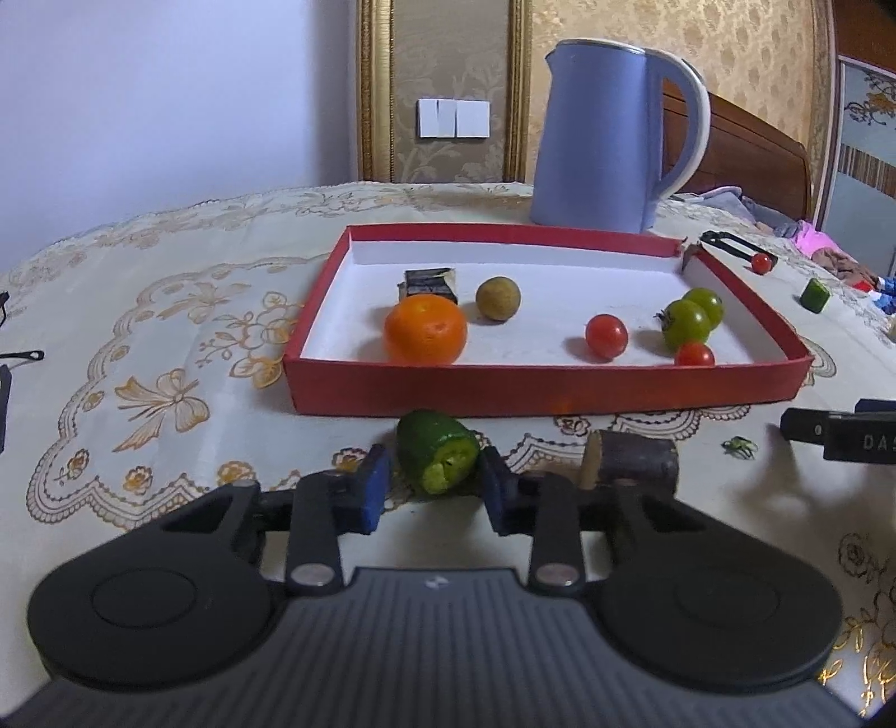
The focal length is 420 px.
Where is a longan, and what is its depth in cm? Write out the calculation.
Location: (497, 298)
Edge pixels: (475, 299), (521, 299)
Size in pixels = 521 - 475 = 46 px
Actual size ≈ 2.9 cm
Distance = focal length × actual size / size in pixels = 420 × 2.9 / 46 = 26.5 cm
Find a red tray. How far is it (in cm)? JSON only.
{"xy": [537, 390], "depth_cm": 18.3}
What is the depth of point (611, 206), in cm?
39.8
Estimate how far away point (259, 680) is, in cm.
3.7
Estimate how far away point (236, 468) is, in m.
0.164
